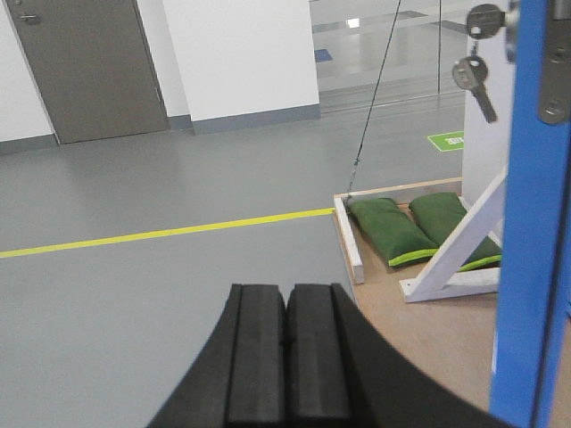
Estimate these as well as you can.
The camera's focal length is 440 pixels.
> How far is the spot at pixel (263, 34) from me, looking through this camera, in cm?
301.1 centimeters.
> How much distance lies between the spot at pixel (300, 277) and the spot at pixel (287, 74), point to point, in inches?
76.0 inches.
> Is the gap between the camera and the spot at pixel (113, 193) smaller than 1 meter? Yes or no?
No.
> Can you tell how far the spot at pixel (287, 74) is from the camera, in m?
3.134 meters.
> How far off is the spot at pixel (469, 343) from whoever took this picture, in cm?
120.5 centimeters.
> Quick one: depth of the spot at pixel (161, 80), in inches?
133.1 inches.
